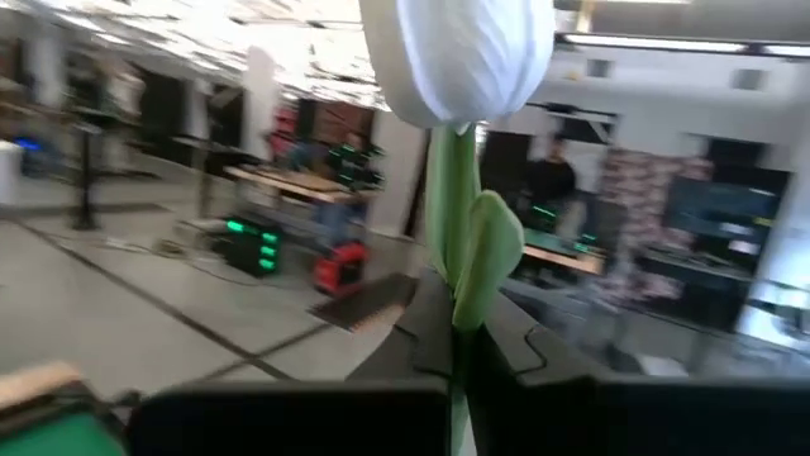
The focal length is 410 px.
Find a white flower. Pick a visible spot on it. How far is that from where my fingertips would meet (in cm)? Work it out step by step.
Where the fingertips would meet: pixel (442, 296), depth ≈ 10.9 cm
White flower: pixel (460, 51), depth ≈ 8.0 cm
Forward = object depth - fingertip depth = 8.0 - 10.9 = -2.9 cm
Right of the fingertips ≈ 0.1 cm
Down from the fingertips ≈ -5.3 cm
Straight-line distance = √(forward² + right² + down²) = √((-2.9)² + 0.1² + (-5.3)²) = 6.0 cm
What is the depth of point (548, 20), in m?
0.088
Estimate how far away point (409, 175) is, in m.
5.282
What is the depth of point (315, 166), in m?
3.927
